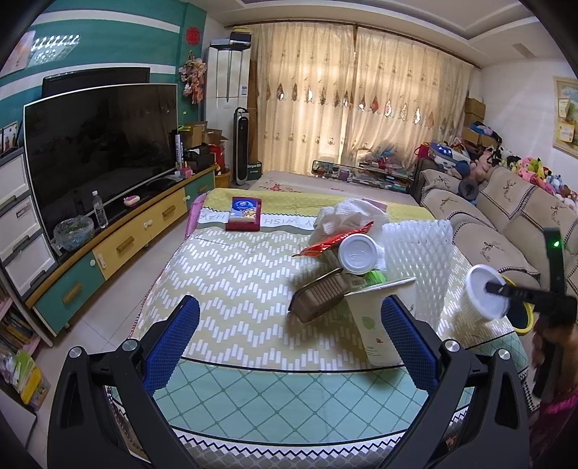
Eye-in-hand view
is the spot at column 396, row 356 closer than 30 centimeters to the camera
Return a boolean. True
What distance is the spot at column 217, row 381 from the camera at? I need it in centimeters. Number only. 18.2
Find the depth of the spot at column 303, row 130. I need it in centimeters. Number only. 262.9
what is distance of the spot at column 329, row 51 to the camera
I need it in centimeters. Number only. 198.2
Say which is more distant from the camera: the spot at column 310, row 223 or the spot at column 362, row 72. spot at column 362, row 72
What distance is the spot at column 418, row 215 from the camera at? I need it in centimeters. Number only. 51.8
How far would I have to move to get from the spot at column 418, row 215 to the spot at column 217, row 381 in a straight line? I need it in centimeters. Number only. 57.7
